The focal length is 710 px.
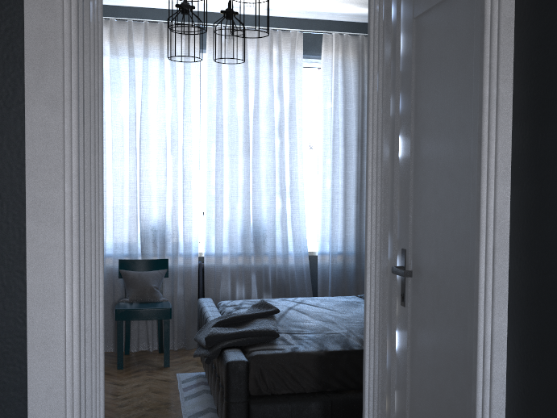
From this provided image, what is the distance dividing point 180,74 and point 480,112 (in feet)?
15.3

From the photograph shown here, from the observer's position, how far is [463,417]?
2.09m

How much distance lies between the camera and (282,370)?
142 inches

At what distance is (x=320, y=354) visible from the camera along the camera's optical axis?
3.64 m

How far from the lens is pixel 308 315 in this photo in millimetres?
4316

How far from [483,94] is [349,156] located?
4619 millimetres

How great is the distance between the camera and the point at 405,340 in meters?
2.55

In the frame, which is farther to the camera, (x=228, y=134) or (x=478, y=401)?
(x=228, y=134)

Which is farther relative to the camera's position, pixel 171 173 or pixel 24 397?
pixel 171 173

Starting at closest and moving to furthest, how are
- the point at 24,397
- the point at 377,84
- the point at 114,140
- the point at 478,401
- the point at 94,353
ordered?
the point at 24,397, the point at 478,401, the point at 94,353, the point at 377,84, the point at 114,140

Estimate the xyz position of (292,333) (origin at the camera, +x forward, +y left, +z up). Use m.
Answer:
(3.92, -0.08, -0.68)

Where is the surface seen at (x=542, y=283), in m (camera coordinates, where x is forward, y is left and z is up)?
(1.61, -0.61, -0.17)

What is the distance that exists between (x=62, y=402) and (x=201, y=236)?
504cm

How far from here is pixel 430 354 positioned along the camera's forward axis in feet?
7.69

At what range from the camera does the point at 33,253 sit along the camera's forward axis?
1.57m

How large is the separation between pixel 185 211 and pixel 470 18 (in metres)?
4.33

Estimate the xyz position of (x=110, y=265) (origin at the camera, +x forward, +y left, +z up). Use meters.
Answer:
(6.09, 1.40, -0.48)

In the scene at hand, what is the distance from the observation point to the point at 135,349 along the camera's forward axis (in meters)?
6.10

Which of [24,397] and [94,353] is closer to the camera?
[24,397]

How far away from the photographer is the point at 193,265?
20.4ft

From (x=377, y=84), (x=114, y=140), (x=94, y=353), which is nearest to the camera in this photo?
(x=94, y=353)

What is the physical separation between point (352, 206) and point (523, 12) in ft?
15.5

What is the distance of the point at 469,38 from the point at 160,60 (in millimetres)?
4354
